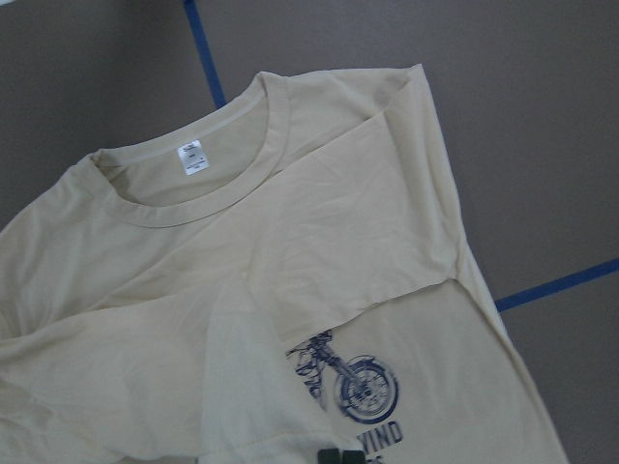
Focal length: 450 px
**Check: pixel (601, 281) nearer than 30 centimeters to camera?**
no

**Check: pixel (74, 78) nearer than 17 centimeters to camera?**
no

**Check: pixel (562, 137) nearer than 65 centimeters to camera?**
yes

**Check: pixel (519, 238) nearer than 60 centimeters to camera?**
yes

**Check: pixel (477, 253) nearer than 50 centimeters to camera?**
yes

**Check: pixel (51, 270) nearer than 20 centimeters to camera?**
no

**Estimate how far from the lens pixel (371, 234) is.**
38.2 centimeters

